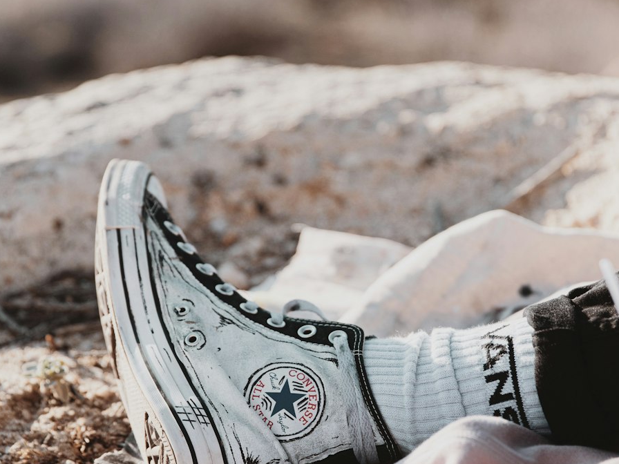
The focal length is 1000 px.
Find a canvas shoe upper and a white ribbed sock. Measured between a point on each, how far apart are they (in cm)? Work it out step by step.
Canvas shoe upper: at (223, 365), depth ~ 77.9 cm
White ribbed sock: at (455, 379), depth ~ 73.8 cm
Gap across the image ~ 17.4 cm
Depth gap = 77.9 - 73.8 = 4.1 cm
Straight-line distance = sqrt(gap across the image**2 + depth gap**2) = sqrt(17.4**2 + 4.1**2) = 17.9 cm
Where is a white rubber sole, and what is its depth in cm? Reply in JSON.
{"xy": [150, 346], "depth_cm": 78.2}
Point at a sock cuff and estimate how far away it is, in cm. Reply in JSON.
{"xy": [499, 373], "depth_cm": 72.6}
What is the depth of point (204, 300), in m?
0.821
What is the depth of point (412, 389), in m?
0.741
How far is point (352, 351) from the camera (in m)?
0.764
